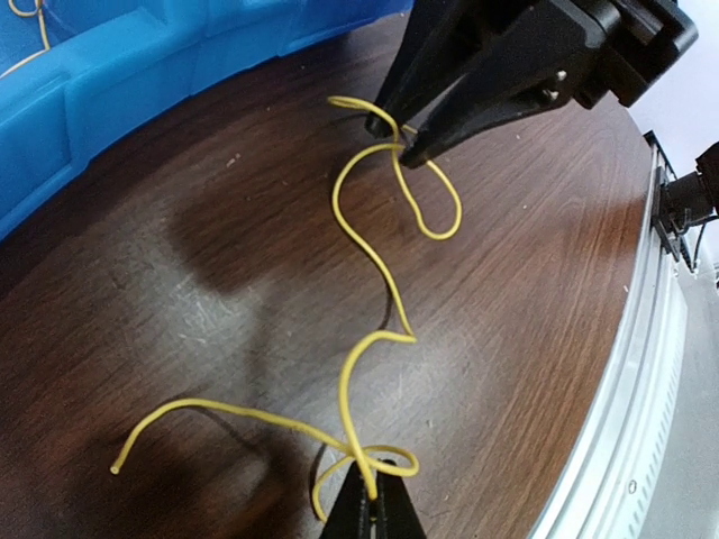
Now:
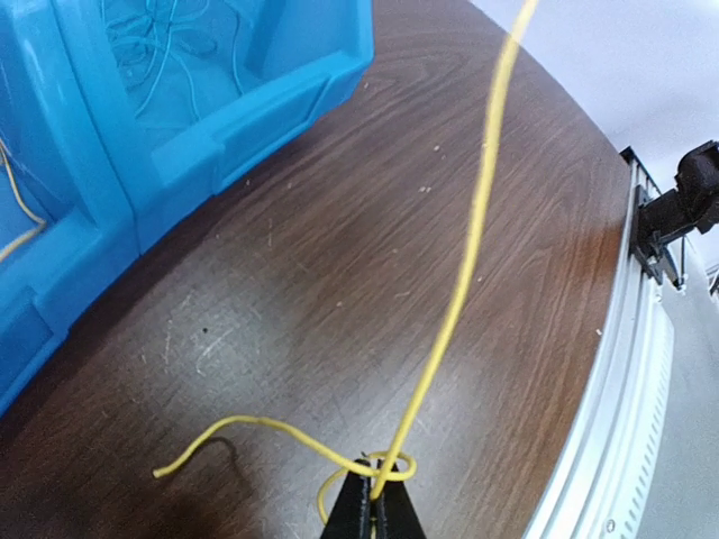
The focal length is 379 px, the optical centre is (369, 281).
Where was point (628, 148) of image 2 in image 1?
[650, 132]
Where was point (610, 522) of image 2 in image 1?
[630, 484]
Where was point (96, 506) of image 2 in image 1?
[82, 400]
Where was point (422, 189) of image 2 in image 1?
hidden
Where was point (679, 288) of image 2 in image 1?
[692, 271]
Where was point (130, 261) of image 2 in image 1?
[179, 97]
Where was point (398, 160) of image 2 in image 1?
hidden
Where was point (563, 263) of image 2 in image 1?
[596, 214]
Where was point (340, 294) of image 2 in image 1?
[395, 188]
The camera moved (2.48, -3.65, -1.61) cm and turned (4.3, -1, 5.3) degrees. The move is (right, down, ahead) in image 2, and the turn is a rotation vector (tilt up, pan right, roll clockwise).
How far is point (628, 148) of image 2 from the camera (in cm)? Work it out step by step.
Match in image 1: (650, 132)
Lens distortion: too large to triangulate
Estimated depth ≈ 54.7 cm
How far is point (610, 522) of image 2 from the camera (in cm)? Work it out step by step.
Match in image 1: (630, 484)
Lens distortion: too large to triangulate
Estimated depth ≈ 19.8 cm
